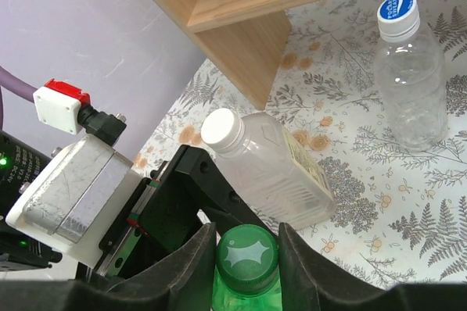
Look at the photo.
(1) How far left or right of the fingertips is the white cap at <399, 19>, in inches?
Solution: Probably 4.7in to the right.
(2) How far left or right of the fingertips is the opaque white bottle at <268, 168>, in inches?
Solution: Probably 0.7in to the right.
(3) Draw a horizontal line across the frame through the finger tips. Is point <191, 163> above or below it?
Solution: In the frame, point <191, 163> is above the finger tips.
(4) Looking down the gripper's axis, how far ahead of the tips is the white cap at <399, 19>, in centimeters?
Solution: Something like 18.0cm.
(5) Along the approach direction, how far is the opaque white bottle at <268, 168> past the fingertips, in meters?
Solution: Approximately 0.134m.
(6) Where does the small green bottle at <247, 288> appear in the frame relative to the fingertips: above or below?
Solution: In the frame, the small green bottle at <247, 288> is below the fingertips.
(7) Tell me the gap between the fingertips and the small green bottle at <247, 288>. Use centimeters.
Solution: Something like 2.7cm.
